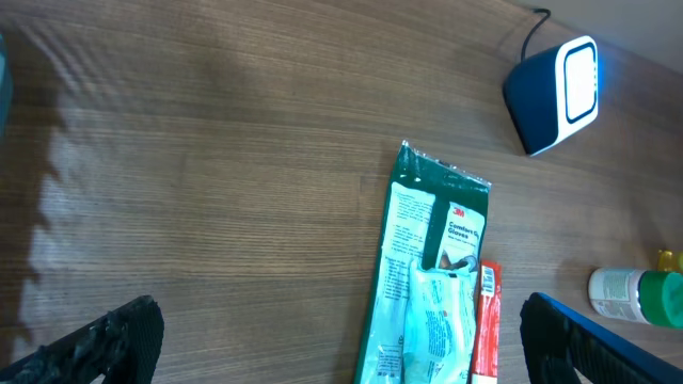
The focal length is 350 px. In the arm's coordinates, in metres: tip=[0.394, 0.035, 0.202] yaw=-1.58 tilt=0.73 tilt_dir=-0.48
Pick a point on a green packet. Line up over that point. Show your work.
Green packet: at (438, 195)
Going straight down, the gripper lands at: (242, 274)
Offset right in the picture: about 0.197 m
Offset up in the picture: about 0.083 m
Picture right, in the arm's axes = (cos(yaw), sin(yaw)) = (cos(-1.58), sin(-1.58)) = (-0.009, -1.000)
Picture up, in the arm's axes = (-sin(yaw), cos(yaw)) = (1.000, -0.009)
Move = offset right * picture right + offset up * picture up = 0.197 * (-0.009, -1.000) + 0.083 * (1.000, -0.009) = (0.081, -0.198) m
Target = tip + move = (0.394, 0.035) + (0.081, -0.198) = (0.475, -0.163) m
Length of the move = sqrt(0.081^2 + (-0.198)^2) = 0.214 m
Lined up before moving (within 0.02 m)? 0.214 >= 0.02, so no
